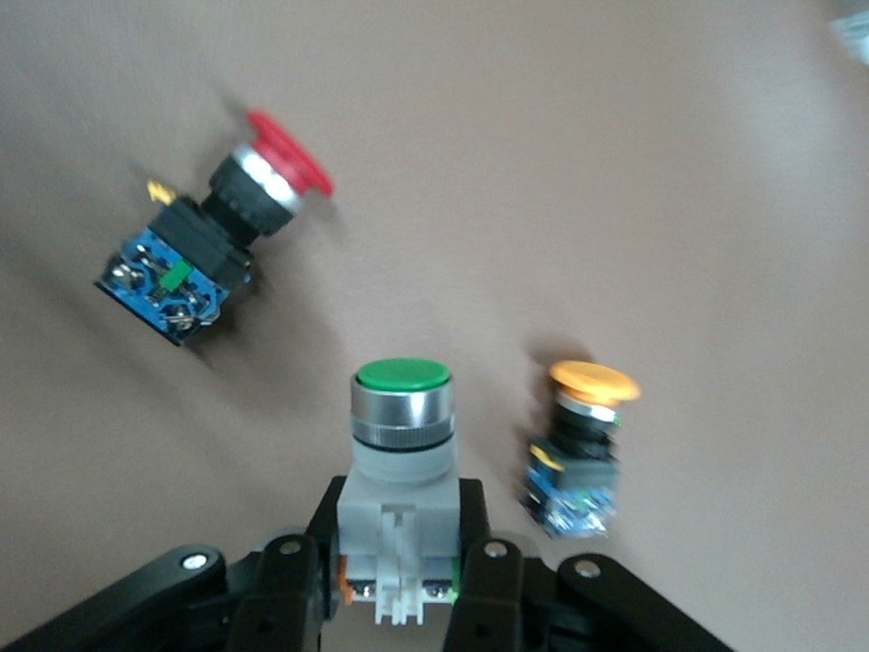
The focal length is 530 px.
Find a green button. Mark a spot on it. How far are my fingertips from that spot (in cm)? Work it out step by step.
Where the fingertips would meet: at (405, 530), depth ≈ 16.4 cm
Green button: at (397, 374), depth ≈ 13.4 cm
Ahead = object depth − fingertip depth = 13.4 − 16.4 = -3.0 cm
Right of the fingertips ≈ 0.0 cm
Down from the fingertips ≈ -5.2 cm
Distance = √(ahead² + right² + down²) = √((-3.0)² + 0.0² + (-5.2)²) = 6.0 cm
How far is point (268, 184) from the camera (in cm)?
16.5
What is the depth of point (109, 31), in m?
0.169
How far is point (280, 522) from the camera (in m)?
0.222
